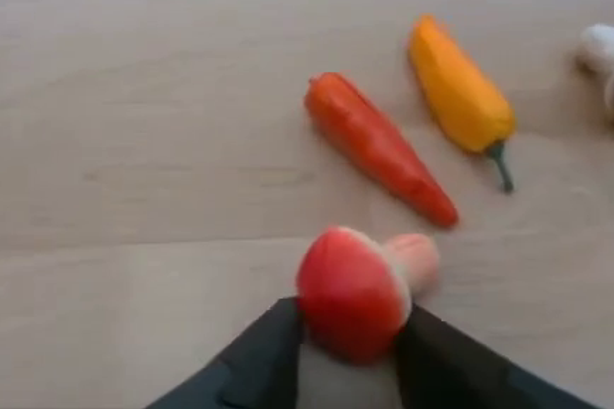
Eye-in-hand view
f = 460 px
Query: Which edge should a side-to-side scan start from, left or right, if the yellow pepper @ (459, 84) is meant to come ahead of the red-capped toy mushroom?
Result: right
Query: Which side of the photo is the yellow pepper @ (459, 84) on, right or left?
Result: right
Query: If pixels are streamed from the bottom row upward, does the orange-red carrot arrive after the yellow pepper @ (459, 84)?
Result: no
